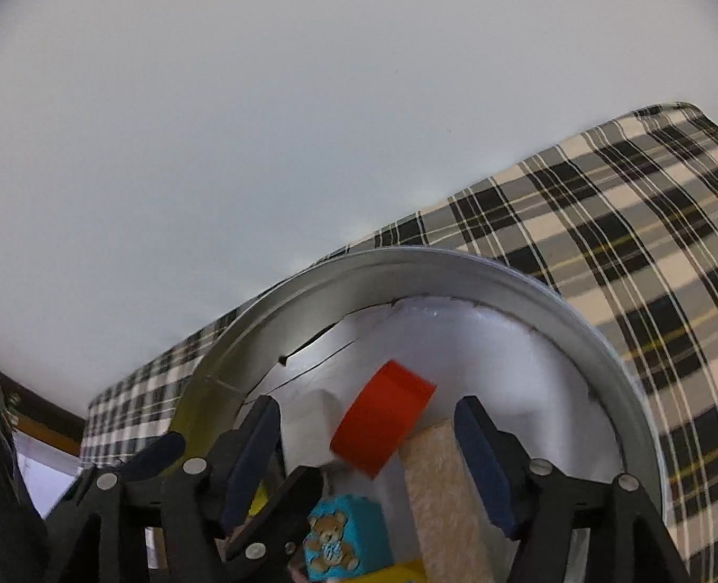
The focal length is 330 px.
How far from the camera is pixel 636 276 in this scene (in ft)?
0.47

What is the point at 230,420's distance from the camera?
22.0cm

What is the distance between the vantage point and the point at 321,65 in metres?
0.17

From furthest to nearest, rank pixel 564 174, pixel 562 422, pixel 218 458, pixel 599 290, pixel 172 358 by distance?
1. pixel 172 358
2. pixel 564 174
3. pixel 599 290
4. pixel 562 422
5. pixel 218 458

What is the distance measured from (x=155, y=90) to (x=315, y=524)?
11.39 inches

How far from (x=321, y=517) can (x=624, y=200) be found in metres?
0.28

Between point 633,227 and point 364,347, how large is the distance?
0.675 ft

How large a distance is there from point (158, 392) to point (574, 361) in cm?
47.2

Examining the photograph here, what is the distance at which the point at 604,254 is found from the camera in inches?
6.44

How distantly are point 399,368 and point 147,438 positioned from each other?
393 millimetres

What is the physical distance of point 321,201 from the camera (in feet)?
0.84

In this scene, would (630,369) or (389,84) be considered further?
(389,84)

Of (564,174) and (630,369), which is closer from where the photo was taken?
(630,369)

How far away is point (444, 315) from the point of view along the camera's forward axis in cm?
18.4

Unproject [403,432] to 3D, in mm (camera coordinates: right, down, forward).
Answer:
(19, 59, 126)

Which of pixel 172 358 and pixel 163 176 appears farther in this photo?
pixel 172 358

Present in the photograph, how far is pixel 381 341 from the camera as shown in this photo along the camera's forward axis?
20.3 cm

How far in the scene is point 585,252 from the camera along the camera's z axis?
17.3cm

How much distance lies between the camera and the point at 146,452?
14.9 cm

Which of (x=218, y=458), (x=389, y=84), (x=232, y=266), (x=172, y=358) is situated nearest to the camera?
(x=218, y=458)

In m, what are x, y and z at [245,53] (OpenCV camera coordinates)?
(-0.073, -0.155, 0.157)

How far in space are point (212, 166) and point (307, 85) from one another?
95mm

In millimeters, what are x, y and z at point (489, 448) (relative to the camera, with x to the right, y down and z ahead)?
(36, 43, 77)
